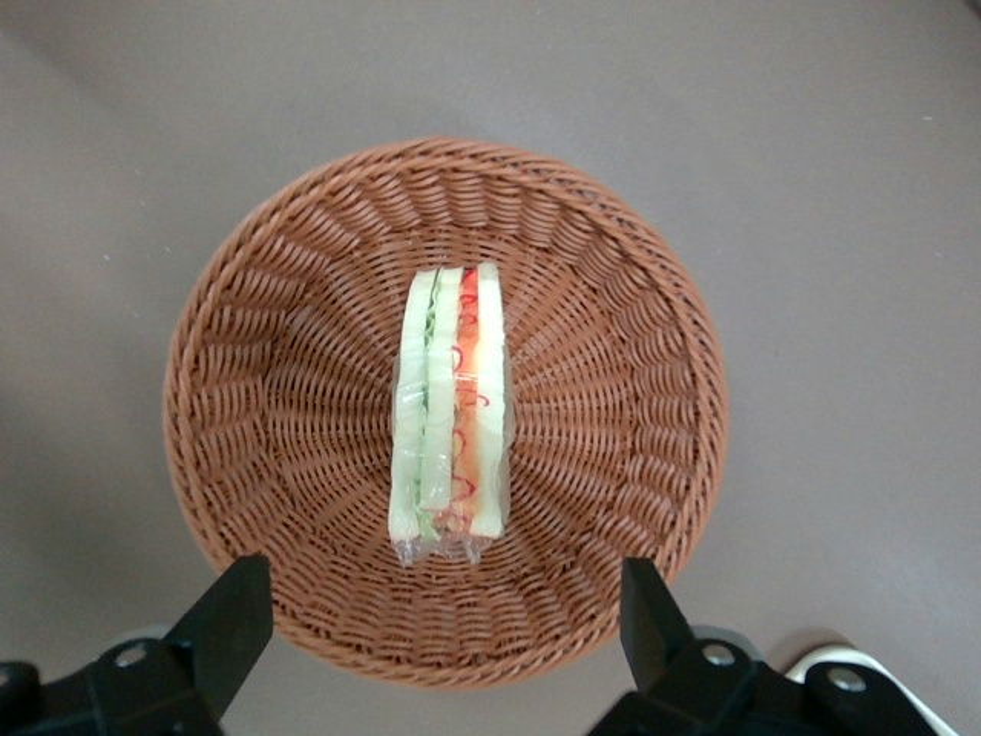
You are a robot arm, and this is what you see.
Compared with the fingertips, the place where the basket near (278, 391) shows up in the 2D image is higher.
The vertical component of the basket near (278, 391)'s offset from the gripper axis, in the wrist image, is 0.012 m up.
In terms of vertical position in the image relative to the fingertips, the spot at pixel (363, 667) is further down.
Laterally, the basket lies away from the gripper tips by 0.114 m left.
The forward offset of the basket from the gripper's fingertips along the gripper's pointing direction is 0.189 m.
